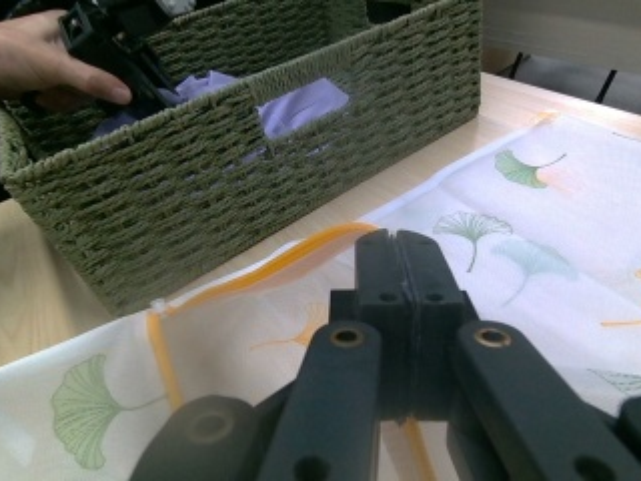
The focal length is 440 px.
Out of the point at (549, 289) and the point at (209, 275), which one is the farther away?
the point at (209, 275)

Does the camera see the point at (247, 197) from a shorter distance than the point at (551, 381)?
nope

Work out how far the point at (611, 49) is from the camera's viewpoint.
1.152 m

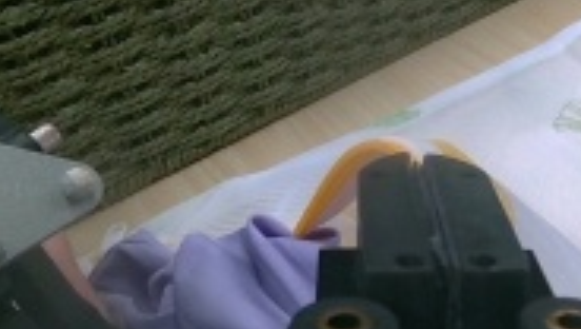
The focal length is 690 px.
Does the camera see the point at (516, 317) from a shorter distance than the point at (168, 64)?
yep

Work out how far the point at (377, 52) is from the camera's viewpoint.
0.337 m

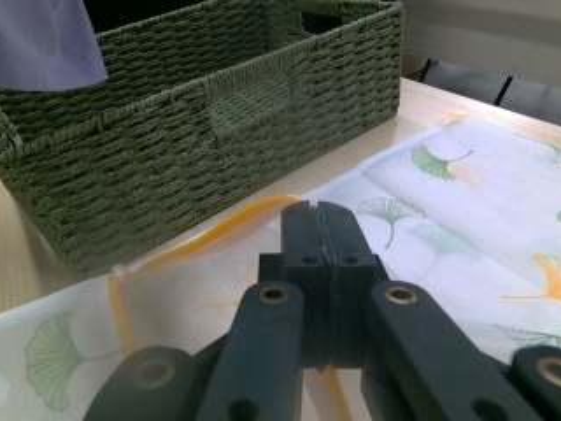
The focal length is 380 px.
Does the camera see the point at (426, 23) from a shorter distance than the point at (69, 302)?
nope

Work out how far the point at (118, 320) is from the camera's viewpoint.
0.267 m

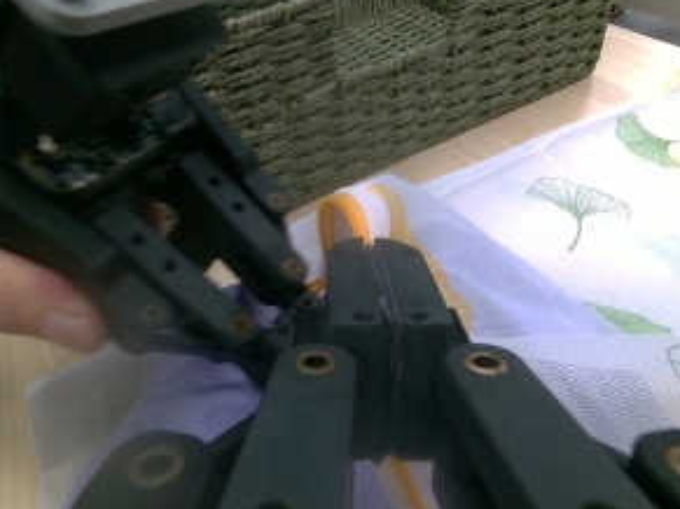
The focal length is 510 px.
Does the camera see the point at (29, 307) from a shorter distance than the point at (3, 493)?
yep

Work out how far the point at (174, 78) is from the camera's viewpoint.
0.143 m

